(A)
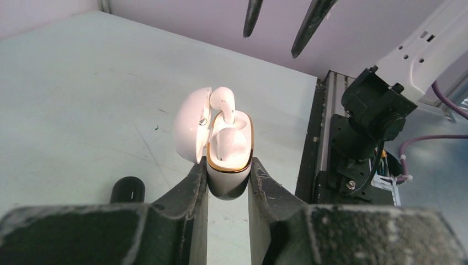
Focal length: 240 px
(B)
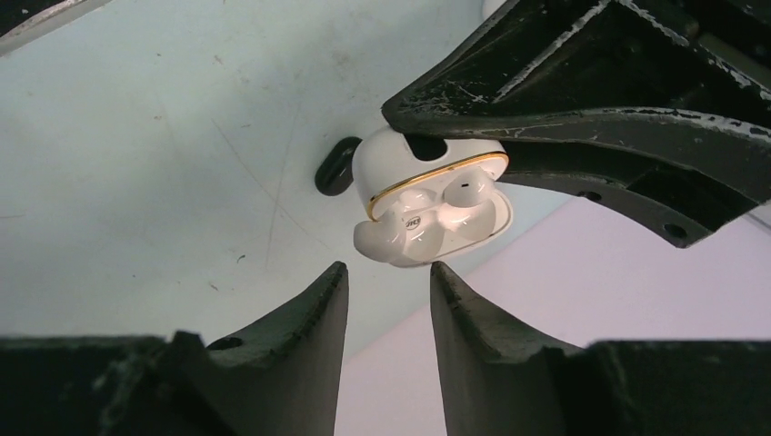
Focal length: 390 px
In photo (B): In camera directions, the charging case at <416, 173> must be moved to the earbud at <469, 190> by 1.9 cm to the right, 0.5 cm down and 0.6 cm forward.
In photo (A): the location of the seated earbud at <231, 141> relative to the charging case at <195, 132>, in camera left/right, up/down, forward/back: 1.5 cm to the right, 0.4 cm down and 0.8 cm forward
